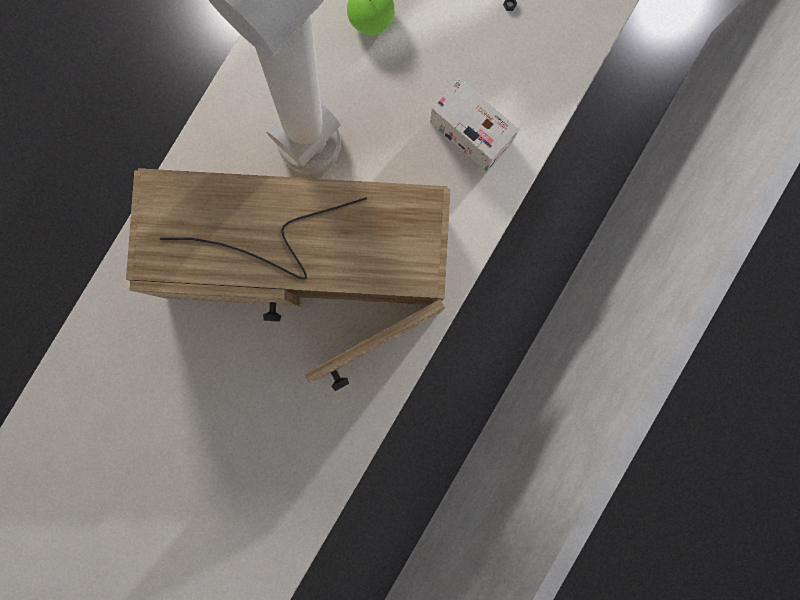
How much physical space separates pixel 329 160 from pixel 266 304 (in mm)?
249

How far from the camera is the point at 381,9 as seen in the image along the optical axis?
1296mm

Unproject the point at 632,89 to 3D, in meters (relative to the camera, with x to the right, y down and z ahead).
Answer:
(0.588, -0.532, 2.102)

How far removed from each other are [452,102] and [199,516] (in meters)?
0.76

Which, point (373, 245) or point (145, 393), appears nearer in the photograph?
point (373, 245)

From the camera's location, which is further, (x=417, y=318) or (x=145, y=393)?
(x=145, y=393)

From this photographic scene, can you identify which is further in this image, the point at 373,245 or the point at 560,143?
the point at 560,143

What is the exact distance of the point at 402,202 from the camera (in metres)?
1.15

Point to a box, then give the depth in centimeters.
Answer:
(473, 124), 127.0 centimeters

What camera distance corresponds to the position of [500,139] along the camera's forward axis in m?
1.27

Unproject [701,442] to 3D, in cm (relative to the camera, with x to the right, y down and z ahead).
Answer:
(74.3, 35.1, 204.9)

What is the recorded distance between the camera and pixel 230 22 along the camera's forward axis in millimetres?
697

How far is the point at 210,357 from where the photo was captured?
132.9 centimetres

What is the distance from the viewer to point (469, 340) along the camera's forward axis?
2065mm

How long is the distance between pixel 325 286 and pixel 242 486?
38.6 cm

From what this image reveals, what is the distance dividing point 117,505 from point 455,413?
0.94 metres

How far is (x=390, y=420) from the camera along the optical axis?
1.32 meters

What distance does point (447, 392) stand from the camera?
2.06 m
